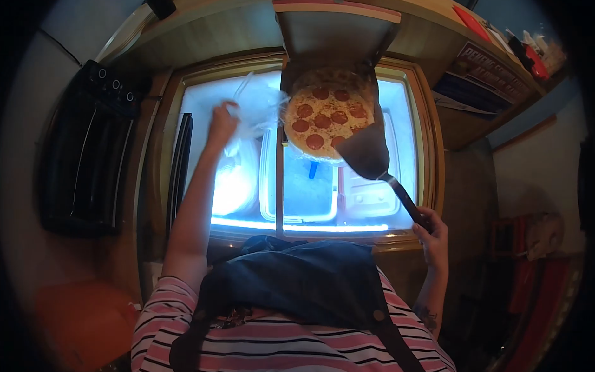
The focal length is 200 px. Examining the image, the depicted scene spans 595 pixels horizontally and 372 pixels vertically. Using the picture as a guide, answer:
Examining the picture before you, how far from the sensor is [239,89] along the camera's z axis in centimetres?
40.4

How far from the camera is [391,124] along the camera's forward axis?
708 mm

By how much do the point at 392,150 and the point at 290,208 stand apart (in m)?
0.539

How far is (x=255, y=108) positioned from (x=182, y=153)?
262 mm

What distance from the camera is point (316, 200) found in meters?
0.951

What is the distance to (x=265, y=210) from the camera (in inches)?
29.32

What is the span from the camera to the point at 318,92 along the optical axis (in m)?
0.480

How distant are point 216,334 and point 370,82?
2.142 ft

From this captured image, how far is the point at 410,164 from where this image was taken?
0.575 meters

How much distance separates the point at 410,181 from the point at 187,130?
0.718m

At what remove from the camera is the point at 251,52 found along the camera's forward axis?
0.558m

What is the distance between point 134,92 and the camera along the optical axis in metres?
0.488

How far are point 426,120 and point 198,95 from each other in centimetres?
82.2

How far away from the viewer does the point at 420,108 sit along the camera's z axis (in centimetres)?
49.5

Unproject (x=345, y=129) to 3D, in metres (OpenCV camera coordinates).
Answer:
(0.117, -0.137, 0.454)

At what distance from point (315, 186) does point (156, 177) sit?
717mm

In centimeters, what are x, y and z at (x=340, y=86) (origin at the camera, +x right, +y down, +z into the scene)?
(11.6, -26.7, 47.3)

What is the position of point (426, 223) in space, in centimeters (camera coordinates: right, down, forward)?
(24.9, 7.2, 31.4)
